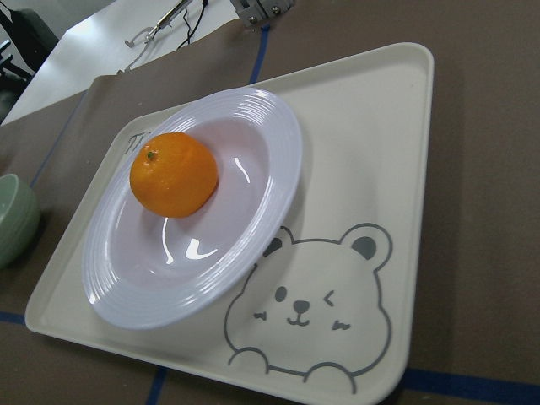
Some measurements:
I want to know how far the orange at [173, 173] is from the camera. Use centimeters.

31.3cm.

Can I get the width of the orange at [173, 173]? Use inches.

2.8in.

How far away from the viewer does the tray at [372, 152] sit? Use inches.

11.1in.

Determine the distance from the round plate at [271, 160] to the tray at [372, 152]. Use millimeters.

76mm.

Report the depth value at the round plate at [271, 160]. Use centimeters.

30.1cm.

